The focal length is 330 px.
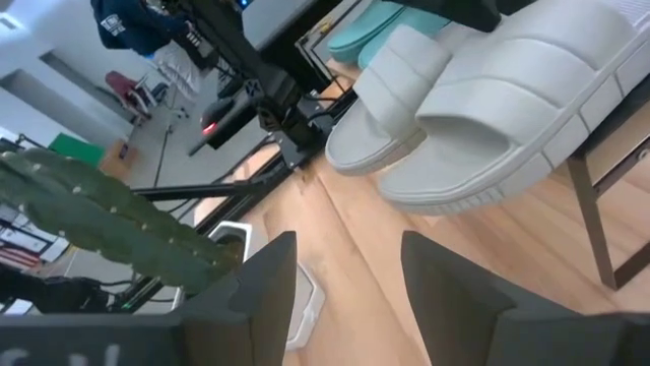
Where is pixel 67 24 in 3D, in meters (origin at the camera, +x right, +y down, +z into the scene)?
(-3.791, -2.370, 4.851)

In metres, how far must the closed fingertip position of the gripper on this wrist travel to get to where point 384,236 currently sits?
0.347

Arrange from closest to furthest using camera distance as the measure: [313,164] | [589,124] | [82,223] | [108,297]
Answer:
[589,124]
[82,223]
[313,164]
[108,297]

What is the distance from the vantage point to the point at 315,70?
91.9 cm

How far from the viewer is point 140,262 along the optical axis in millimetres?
314

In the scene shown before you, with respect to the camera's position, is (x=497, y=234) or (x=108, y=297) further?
(x=108, y=297)

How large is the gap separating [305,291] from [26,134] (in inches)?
262.78

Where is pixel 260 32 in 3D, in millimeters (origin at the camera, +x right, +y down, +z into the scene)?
(-174, -424, 915)

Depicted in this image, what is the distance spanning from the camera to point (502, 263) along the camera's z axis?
33.4cm

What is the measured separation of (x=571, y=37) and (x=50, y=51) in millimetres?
6807

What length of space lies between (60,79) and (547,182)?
6833 millimetres

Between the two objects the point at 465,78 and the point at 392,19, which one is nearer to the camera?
the point at 465,78

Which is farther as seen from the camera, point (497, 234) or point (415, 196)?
point (497, 234)

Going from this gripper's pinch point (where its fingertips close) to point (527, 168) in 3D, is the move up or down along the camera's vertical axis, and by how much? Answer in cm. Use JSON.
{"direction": "up", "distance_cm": 2.7}

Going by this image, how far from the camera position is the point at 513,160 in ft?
0.557

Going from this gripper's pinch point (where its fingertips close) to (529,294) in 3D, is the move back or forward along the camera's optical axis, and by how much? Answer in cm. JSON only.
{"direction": "back", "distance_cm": 4.4}

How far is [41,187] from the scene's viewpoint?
258 mm

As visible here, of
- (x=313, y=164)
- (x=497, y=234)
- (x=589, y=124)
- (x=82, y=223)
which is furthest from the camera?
(x=313, y=164)

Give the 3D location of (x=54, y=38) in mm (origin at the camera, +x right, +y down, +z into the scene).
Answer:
(-4064, -2216, 4945)

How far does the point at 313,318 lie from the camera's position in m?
0.426

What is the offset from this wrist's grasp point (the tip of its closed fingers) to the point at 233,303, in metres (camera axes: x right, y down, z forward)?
(-0.027, 0.003, -0.049)

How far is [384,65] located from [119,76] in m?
6.101

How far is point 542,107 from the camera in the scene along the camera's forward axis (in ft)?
0.533

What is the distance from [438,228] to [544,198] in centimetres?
11.6

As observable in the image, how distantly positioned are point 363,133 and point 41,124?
6.832 m

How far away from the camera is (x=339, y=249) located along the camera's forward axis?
480mm

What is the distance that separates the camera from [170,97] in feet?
17.654
